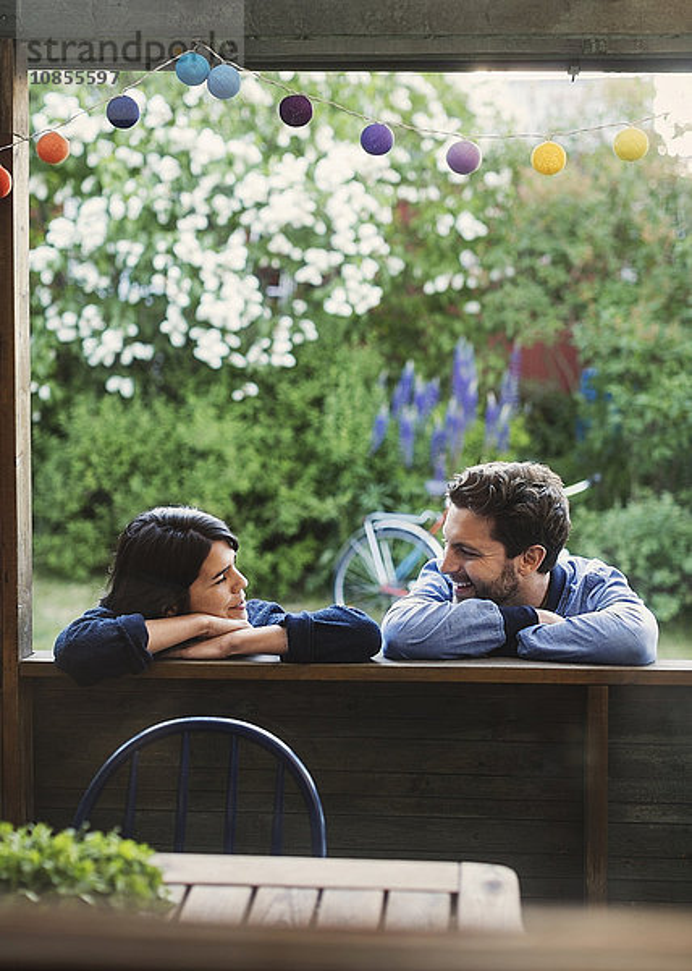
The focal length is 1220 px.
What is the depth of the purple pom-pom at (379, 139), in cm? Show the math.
Edges: (376, 122), (376, 156)
Real size ≈ 7.7 cm
Apparent size = 156 - 122 = 34 px
Distance = focal length × real size / apparent size = 1220 × 7.7 / 34 = 276.3 cm
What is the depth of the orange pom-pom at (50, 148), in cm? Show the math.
Edges: (52, 131), (52, 165)
Real size ≈ 7.7 cm
Apparent size = 165 - 131 = 34 px
Distance = focal length × real size / apparent size = 1220 × 7.7 / 34 = 276.3 cm
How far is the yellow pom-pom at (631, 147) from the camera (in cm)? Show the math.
Edges: (612, 144), (649, 144)
Real size ≈ 7.9 cm
Apparent size = 649 - 612 = 37 px
Distance = focal length × real size / apparent size = 1220 × 7.9 / 37 = 260.5 cm
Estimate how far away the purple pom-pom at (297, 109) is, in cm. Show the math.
Edges: (278, 111), (313, 111)
Real size ≈ 7.7 cm
Apparent size = 313 - 278 = 35 px
Distance = focal length × real size / apparent size = 1220 × 7.7 / 35 = 268.4 cm
